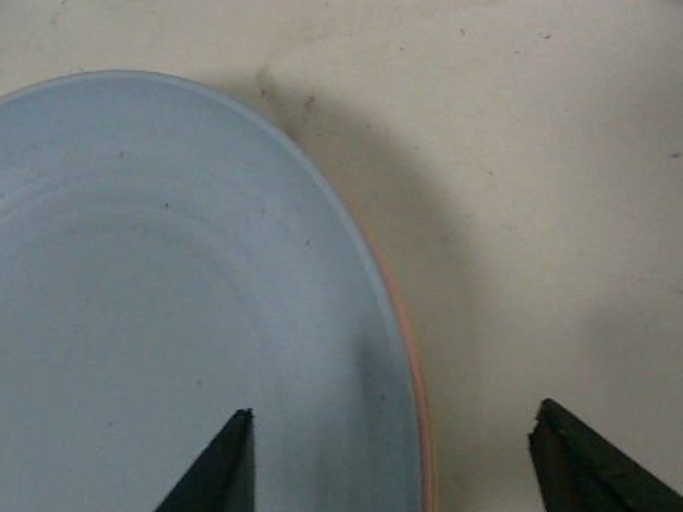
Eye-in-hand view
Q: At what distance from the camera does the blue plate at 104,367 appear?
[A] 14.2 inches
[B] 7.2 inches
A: B
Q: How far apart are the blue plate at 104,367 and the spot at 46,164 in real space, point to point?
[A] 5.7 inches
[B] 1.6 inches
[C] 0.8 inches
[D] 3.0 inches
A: D
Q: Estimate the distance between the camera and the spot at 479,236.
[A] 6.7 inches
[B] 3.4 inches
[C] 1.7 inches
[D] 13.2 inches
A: A
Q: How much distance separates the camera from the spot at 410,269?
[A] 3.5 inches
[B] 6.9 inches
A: B
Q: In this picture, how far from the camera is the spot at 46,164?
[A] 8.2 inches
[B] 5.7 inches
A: A
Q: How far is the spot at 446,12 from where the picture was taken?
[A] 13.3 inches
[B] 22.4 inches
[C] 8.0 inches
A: C
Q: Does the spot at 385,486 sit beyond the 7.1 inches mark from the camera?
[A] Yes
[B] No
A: B
